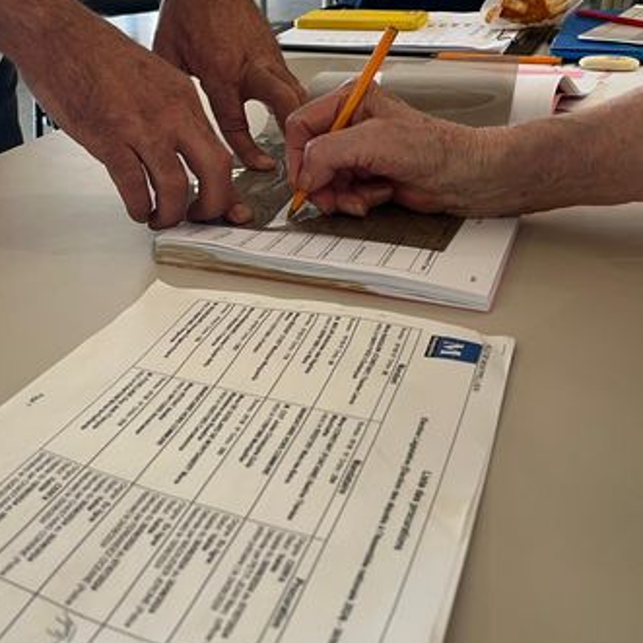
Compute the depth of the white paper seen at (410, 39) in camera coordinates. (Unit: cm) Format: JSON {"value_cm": 134.4}
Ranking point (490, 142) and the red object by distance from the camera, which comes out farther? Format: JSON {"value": "red object"}
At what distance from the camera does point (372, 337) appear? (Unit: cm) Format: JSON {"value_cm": 76.7}
